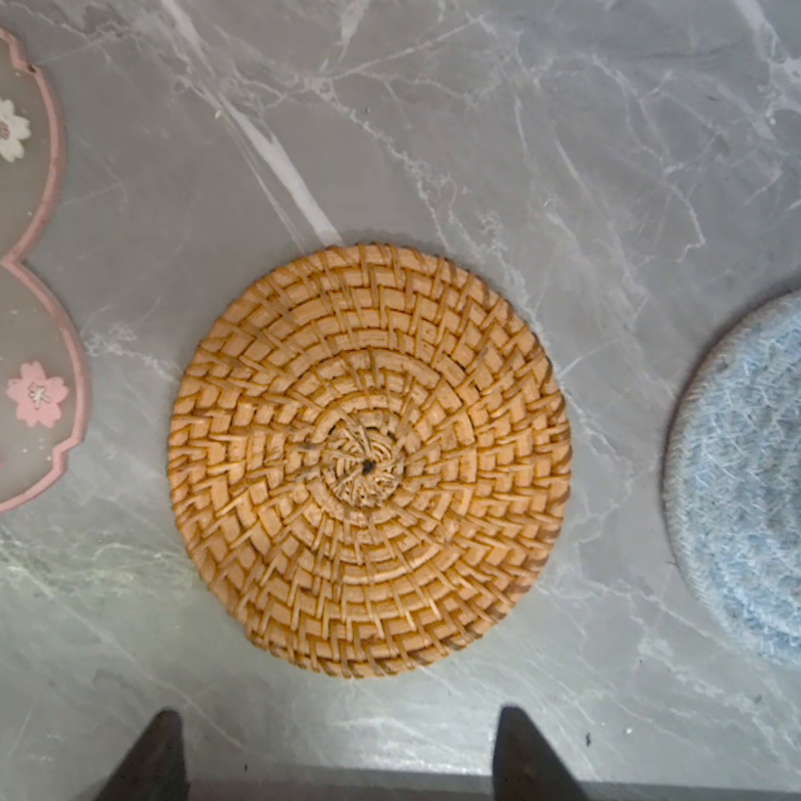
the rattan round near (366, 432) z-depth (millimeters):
169
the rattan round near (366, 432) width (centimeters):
11
